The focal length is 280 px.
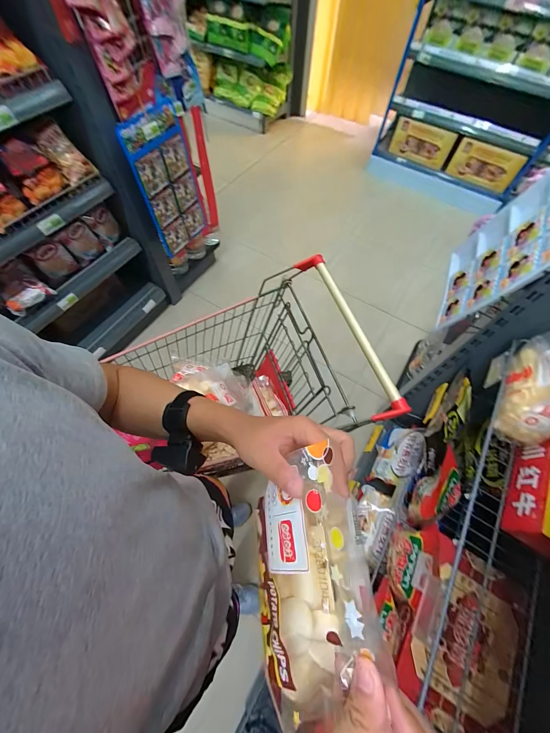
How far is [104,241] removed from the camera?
1341 millimetres

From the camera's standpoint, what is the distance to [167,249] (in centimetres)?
153.0

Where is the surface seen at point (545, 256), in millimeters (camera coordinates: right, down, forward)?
(558, -228, 576)

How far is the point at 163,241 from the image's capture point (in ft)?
4.767

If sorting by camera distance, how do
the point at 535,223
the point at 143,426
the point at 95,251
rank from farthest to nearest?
the point at 95,251, the point at 535,223, the point at 143,426

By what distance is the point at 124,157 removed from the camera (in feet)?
3.622

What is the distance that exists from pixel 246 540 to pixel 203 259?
1.741 meters

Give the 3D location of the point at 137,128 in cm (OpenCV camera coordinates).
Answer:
(-52.1, -90.1, 105.4)

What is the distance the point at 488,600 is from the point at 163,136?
1.922 meters

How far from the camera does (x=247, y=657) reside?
104.9 cm

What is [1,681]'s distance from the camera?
0.480 ft

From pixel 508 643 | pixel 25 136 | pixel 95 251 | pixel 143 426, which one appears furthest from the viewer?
pixel 95 251

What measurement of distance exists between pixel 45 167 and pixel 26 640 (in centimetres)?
136.5

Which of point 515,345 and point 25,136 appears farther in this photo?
point 25,136

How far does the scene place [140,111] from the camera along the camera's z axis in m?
1.049

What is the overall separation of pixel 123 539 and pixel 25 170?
1.292 meters

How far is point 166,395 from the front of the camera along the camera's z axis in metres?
0.394

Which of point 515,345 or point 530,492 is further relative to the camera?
point 515,345

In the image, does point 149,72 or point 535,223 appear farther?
point 149,72

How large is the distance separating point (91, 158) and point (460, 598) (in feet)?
6.416

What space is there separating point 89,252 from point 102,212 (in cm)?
19.3

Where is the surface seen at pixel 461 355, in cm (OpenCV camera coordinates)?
(60.3, -3.5, 90.3)

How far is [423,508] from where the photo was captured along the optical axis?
72.7cm
